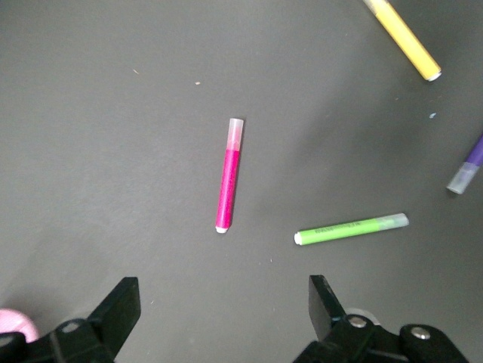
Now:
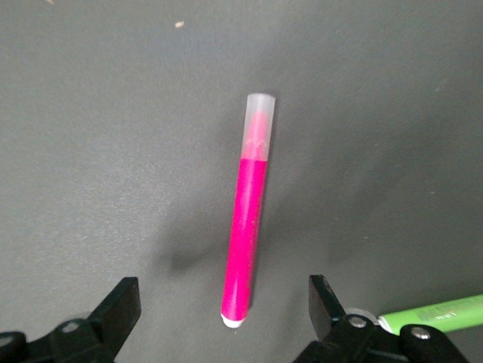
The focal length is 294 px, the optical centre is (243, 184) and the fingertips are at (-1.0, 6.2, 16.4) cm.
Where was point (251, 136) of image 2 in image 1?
[231, 138]
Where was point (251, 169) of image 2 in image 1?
[231, 155]
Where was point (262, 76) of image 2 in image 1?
[238, 109]
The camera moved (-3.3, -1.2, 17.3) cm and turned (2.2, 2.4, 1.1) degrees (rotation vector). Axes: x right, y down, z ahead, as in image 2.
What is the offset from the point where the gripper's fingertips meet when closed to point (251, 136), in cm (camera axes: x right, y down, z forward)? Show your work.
Same point in image 1: (231, 138)
Lens distortion: small
Without the rotation = (231, 138) rotated by (-2.2, -2.4, -1.1) degrees = (218, 150)
Shift in x = 218 - 251 = -33 px
Pixels from centre = 218 - 243 = -25 px
Depth = (focal length * move right - pixels from centre * move ahead) / shift = (294 * (-3.3) - (-25) * 17.3) / (-33) = (-970.2 - (-432.5)) / (-33) = -537.7 / (-33) = 16.3 cm
Right of the camera = (x - centre x) * depth / focal length = (251 - 243) * 16.3 / 294 = 0.4 cm
Down from the camera = (y - centre y) * depth / focal length = (136 - 184) * 16.3 / 294 = -2.7 cm
From the fingertips = (right, down, depth) - fingertips = (0.4, -2.7, 16.3) - (-1.0, 6.2, 16.4) = (1.4, -8.9, -0.1) cm
Between the fingers? no
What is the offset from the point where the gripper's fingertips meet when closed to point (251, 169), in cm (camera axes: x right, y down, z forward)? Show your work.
Same point in image 1: (231, 155)
Lens distortion: small
Without the rotation = (231, 155) rotated by (-2.2, -2.4, -1.1) degrees = (218, 167)
Shift in x = 218 - 251 = -33 px
Pixels from centre = 218 - 243 = -25 px
Depth = (focal length * move right - pixels from centre * move ahead) / shift = (294 * (-3.3) - (-25) * 17.3) / (-33) = (-970.2 - (-432.5)) / (-33) = -537.7 / (-33) = 16.3 cm
Right of the camera = (x - centre x) * depth / focal length = (251 - 243) * 16.3 / 294 = 0.4 cm
Down from the camera = (y - centre y) * depth / focal length = (169 - 184) * 16.3 / 294 = -0.8 cm
From the fingertips = (right, down, depth) - fingertips = (0.4, -0.8, 16.3) - (-1.0, 6.2, 16.4) = (1.4, -7.0, -0.1) cm
Between the fingers? no
